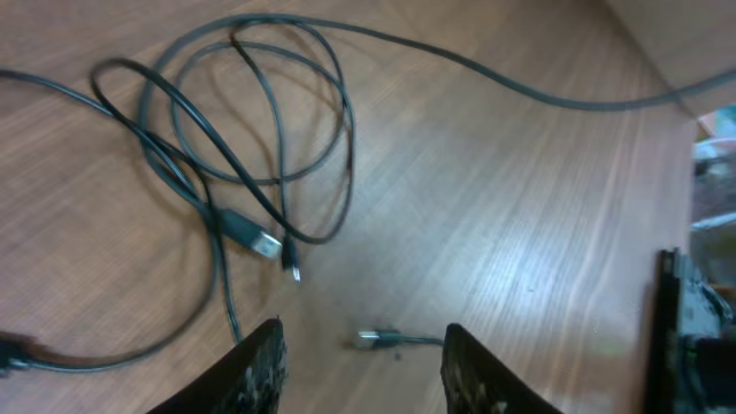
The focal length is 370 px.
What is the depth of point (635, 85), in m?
0.592
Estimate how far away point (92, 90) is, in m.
0.204
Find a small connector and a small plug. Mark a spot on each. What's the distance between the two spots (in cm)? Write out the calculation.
Small connector: pixel (248, 235), depth ≈ 21.3 cm
Small plug: pixel (290, 257), depth ≈ 22.7 cm
Offset in the image plane ≈ 2.5 cm
Depth offset = 22.7 − 21.3 = 1.4 cm
Total distance = √(offset in the image plane² + depth offset²) = √(2.5² + 1.4²) = 2.9 cm
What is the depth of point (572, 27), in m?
0.541
